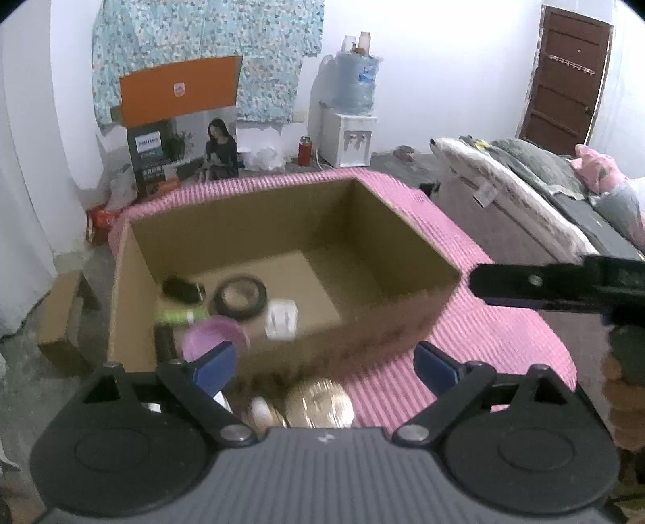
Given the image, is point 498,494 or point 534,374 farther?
point 534,374

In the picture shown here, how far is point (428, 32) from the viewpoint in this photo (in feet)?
5.121

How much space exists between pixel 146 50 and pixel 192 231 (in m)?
1.649

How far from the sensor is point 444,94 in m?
1.955

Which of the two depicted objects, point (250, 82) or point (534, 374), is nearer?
point (534, 374)

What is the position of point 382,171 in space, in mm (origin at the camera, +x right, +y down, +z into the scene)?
(391, -696, 1919)

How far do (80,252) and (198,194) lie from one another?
111.5cm

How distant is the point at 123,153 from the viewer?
1.449 meters

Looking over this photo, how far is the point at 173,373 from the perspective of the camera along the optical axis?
8.7cm

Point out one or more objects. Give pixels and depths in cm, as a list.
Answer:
- round gold metal tin (319, 403): 23.8 cm
- brown cardboard box (383, 335): 26.8 cm

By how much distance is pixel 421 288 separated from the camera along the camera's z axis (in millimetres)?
334

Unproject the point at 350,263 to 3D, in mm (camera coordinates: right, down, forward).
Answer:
(38, -17, 444)

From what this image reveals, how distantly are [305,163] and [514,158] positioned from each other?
1361 mm

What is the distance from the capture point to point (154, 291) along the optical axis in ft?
1.152

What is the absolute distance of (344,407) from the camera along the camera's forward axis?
0.238 meters

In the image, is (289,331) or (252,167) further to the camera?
(252,167)

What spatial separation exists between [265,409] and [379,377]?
160 millimetres

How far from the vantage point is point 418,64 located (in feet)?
5.677
